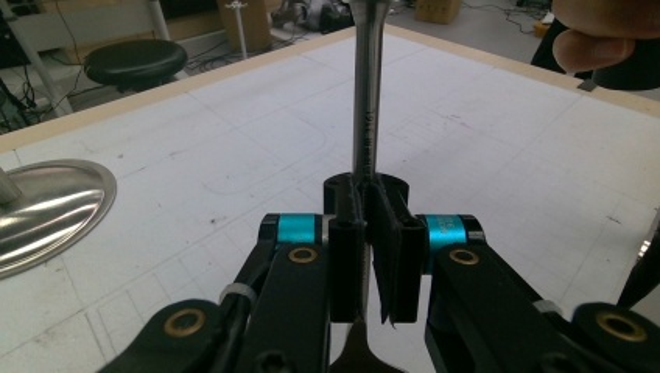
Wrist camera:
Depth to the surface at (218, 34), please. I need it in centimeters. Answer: 256.8 centimeters
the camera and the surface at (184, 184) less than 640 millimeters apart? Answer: Yes
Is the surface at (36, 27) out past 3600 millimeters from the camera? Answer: No
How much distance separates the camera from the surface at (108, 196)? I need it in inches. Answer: 12.3 inches
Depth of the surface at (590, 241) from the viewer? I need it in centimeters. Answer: 27.4 centimeters
